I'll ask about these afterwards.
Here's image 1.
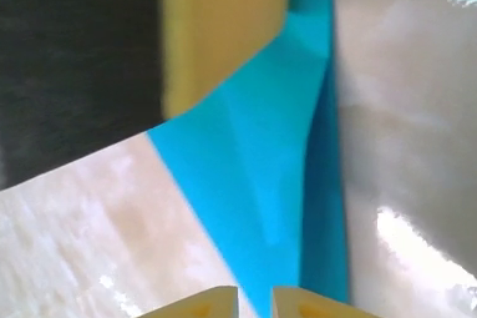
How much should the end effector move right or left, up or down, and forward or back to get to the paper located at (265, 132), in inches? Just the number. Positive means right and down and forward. 0.1, -0.5, 1.9
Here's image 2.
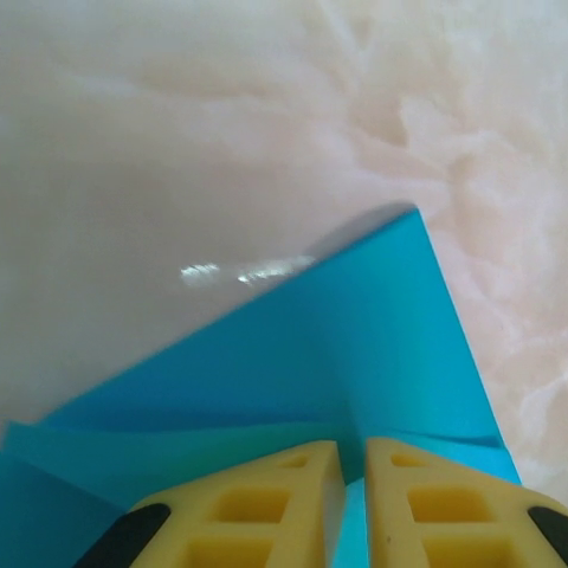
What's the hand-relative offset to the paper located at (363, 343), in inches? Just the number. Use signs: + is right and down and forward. 0.1, -0.8, 0.4
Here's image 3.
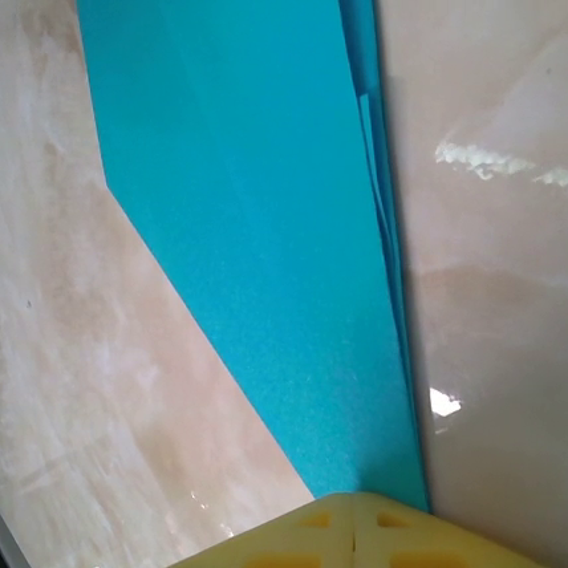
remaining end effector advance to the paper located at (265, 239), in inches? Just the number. 0.8
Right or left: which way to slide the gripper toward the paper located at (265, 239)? left
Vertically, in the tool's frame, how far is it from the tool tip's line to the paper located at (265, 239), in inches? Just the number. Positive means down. -1.8
